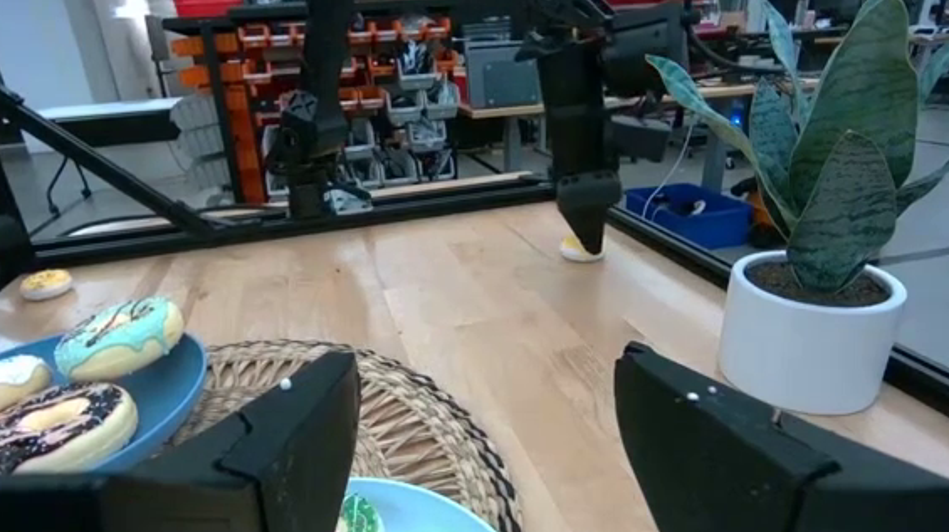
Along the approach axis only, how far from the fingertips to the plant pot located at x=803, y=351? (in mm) 195 millimetres.
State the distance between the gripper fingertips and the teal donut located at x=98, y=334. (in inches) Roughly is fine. 13 inches.
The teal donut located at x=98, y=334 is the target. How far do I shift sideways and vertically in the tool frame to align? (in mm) Left: 235 millimetres, down: 108 millimetres.
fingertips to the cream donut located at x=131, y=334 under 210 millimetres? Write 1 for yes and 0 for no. 0
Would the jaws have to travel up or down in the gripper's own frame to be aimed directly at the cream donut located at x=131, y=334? Down.
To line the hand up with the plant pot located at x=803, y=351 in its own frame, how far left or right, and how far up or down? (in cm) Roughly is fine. Right: 21 centimetres, down: 10 centimetres.
